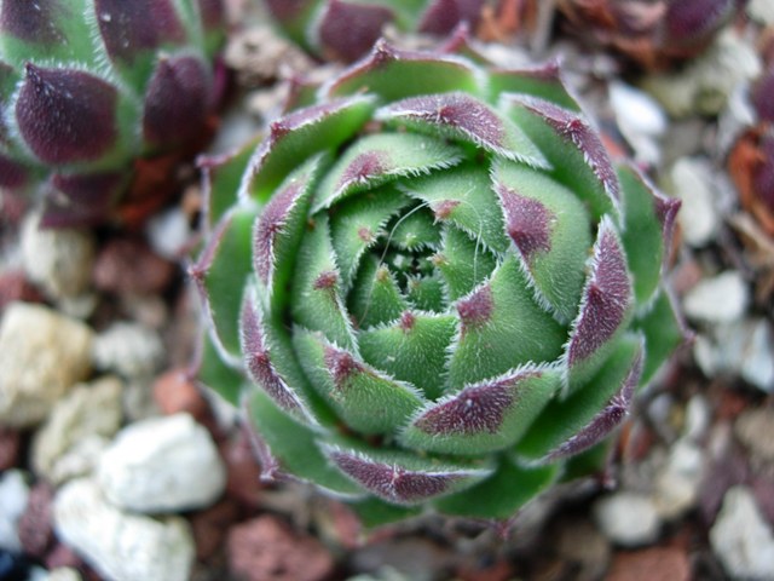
Q: I'm about to grab the small stone near 162,466. How wide is it (inches)?
A: 0.6 inches
Q: width of the sempervivum rosette near 434,285?
a: 1.9 inches
b: 0.5 inches
c: 1.0 inches
A: a: 1.9 inches
Q: Who's closer to the camera, the sempervivum rosette near 434,285 or the small stone near 162,466?
a: the small stone
b: the sempervivum rosette
A: b: the sempervivum rosette
